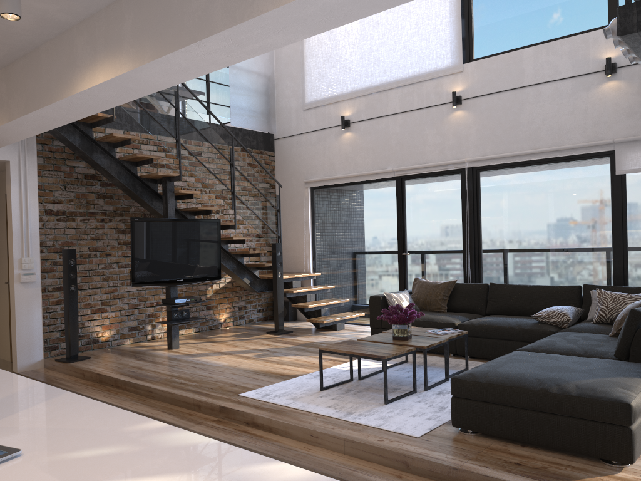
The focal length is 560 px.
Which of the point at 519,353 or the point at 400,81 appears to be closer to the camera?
the point at 519,353

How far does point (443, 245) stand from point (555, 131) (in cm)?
189

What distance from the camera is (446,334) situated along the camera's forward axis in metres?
4.84

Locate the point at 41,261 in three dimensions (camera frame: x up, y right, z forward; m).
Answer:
(-0.14, -3.08, 6.12)

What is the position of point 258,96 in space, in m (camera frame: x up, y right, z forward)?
(2.34, -0.96, 8.54)

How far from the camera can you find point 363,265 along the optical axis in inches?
310

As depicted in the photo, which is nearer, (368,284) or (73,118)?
(73,118)

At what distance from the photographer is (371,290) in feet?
25.6

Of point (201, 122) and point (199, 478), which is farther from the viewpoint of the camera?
point (201, 122)

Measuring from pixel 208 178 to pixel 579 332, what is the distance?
4.34 meters

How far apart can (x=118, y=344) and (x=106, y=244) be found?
4.03 ft

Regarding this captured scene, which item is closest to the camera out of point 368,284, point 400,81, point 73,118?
point 73,118

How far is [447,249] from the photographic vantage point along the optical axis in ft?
23.0

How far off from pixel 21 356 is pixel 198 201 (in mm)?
2947

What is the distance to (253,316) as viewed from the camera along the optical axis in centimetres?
847

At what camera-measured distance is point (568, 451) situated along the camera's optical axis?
9.71 ft

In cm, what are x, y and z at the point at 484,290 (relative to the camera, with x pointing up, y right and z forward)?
(-46, 181, 612)

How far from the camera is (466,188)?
263 inches

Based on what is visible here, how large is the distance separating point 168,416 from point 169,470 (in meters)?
3.25

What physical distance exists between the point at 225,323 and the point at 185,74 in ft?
17.1

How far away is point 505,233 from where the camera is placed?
257 inches

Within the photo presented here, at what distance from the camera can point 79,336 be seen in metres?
6.43

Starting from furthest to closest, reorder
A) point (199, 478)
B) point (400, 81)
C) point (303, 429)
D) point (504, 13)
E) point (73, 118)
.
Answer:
point (400, 81) > point (504, 13) > point (73, 118) > point (303, 429) > point (199, 478)
